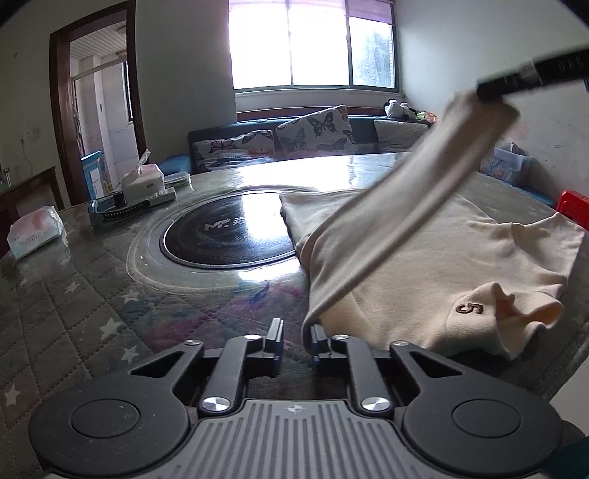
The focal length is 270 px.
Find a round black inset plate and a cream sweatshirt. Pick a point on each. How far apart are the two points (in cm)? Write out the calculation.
Round black inset plate: pixel (228, 235), depth: about 33.0 cm
Cream sweatshirt: pixel (460, 265), depth: about 23.7 cm
Offset in the image plane: about 25.1 cm
Depth offset = 33.0 - 23.7 = 9.3 cm
Straight-line distance = sqrt(offset in the image plane^2 + depth offset^2) = sqrt(25.1^2 + 9.3^2) = 26.8 cm
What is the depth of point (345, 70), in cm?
259.6
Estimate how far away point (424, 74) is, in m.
2.294
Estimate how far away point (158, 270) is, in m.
0.270
